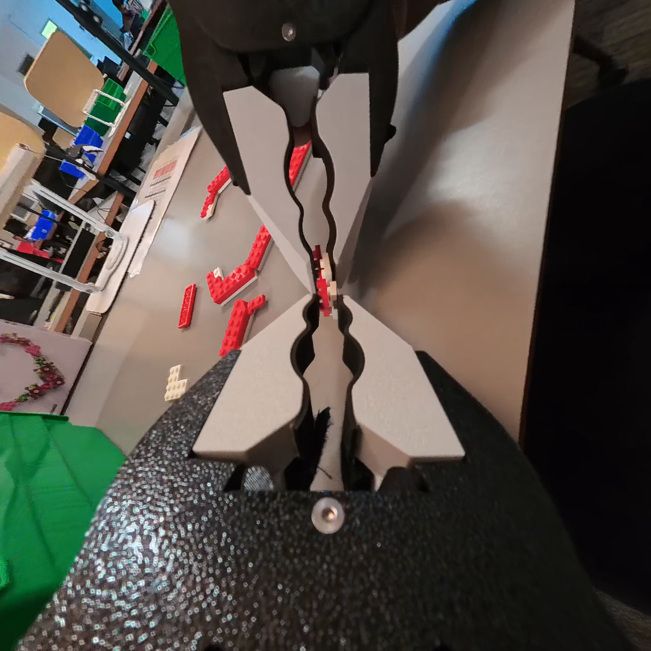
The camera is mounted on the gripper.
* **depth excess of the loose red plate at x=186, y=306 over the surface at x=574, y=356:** 118 mm
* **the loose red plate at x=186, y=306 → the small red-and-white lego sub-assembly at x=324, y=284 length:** 202 mm
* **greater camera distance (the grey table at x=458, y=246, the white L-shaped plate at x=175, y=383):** The white L-shaped plate
